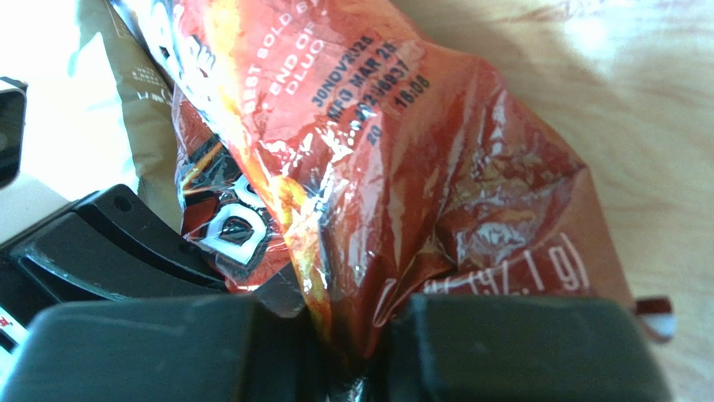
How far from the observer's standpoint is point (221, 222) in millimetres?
156

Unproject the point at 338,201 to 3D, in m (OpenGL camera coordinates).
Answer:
(-0.003, 0.000, -0.077)

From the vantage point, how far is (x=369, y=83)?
0.078 m

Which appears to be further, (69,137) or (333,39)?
(69,137)

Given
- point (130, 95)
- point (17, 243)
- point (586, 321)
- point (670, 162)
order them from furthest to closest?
point (130, 95) > point (17, 243) > point (670, 162) > point (586, 321)

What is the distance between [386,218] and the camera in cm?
7.2

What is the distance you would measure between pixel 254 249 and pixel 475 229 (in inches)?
3.86

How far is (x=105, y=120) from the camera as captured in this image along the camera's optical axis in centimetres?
26.0

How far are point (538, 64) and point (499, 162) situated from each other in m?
0.021

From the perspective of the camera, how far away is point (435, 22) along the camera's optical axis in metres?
0.088

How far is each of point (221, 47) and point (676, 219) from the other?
111 mm

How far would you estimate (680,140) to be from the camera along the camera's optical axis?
2.36 inches

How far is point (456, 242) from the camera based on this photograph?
0.250ft

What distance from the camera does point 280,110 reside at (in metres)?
0.087

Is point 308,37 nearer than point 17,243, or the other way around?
point 308,37

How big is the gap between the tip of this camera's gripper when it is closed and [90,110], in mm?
253

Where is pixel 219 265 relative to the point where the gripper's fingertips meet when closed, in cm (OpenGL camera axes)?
(-5.6, -1.1, -0.4)

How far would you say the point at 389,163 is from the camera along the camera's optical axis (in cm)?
7.3

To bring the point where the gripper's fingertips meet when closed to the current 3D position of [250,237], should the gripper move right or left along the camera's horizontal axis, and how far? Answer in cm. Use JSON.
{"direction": "left", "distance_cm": 4.1}

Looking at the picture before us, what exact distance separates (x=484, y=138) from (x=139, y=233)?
140 millimetres

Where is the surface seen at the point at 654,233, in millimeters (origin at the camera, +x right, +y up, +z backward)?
(58, -6, -69)

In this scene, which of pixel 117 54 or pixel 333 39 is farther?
pixel 117 54

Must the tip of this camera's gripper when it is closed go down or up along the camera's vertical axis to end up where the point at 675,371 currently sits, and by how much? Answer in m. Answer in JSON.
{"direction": "down", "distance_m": 0.019}

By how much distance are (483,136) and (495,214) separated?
1.7 cm

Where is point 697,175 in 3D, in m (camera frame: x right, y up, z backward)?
(0.058, 0.004, -0.060)

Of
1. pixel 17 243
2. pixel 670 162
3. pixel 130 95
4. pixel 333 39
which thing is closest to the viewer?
pixel 670 162
